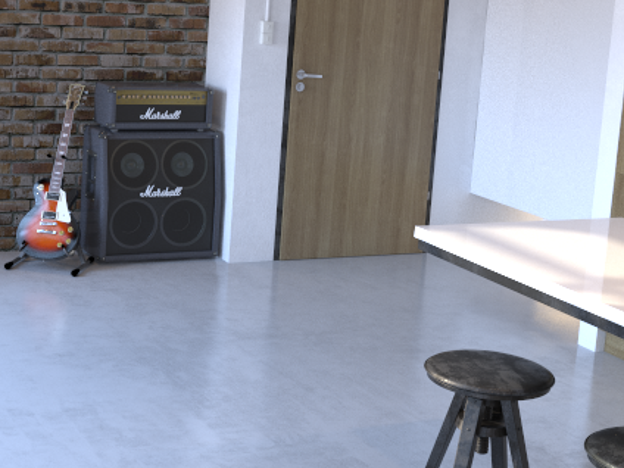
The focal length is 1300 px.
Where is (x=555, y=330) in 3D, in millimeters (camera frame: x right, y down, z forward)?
(1162, 457, 6339)

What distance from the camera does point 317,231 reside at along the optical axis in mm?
7340

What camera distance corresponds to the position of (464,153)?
7.70m

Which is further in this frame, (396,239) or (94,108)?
(396,239)

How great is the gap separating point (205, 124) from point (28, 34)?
41.5 inches

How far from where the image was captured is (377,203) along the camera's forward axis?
748 centimetres

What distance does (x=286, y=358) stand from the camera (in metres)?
5.60

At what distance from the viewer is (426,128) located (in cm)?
753

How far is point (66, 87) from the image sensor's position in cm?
696

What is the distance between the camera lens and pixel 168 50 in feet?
23.6

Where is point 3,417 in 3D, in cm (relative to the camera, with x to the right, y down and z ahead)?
(-111, 66, 469)

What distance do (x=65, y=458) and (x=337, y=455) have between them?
3.07ft

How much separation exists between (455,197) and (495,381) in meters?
4.28

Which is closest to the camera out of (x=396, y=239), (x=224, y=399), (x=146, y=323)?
(x=224, y=399)

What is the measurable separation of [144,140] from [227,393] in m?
2.19

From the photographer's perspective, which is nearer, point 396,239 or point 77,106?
point 77,106

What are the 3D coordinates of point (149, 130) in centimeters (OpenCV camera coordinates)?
(-88, -56, 698)

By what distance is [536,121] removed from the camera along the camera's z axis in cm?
720

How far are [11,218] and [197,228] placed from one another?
1.01 m

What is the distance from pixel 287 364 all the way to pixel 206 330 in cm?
54

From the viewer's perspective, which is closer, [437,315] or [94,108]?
[437,315]

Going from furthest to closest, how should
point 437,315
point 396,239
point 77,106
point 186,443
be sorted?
point 396,239 → point 77,106 → point 437,315 → point 186,443

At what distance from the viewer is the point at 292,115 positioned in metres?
7.10
